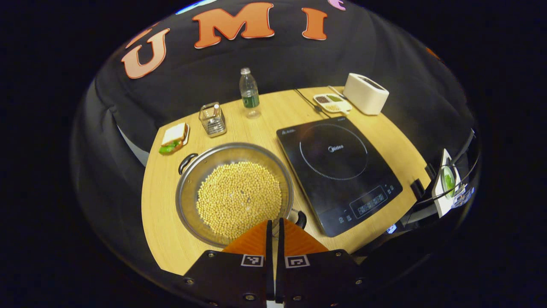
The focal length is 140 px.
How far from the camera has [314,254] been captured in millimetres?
64

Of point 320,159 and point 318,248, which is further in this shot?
point 320,159

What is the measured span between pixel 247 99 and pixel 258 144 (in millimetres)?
165

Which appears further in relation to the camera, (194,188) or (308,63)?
(308,63)

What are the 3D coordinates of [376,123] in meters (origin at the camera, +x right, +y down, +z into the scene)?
(0.403, -0.147, 0.402)

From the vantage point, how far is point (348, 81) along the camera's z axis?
444 mm

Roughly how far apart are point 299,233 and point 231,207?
18.9cm

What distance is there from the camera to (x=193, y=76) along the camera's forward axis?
40.3cm

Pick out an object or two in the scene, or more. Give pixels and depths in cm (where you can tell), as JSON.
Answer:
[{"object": "pot", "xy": [235, 194], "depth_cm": 26.6}, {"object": "table", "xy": [162, 222]}, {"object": "cooktop", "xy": [337, 171], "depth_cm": 25.9}]

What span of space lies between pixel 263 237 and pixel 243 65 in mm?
627

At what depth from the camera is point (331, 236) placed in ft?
0.613

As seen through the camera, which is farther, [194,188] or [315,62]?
[315,62]

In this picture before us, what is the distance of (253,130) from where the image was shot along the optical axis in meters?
0.407

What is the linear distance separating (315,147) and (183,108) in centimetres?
62.0

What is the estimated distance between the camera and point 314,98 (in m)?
0.499

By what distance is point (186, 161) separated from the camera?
31.3cm

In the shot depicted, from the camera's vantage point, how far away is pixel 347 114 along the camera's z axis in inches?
17.19

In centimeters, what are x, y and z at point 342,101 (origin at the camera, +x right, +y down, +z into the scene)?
(29.6, -26.8, 48.1)
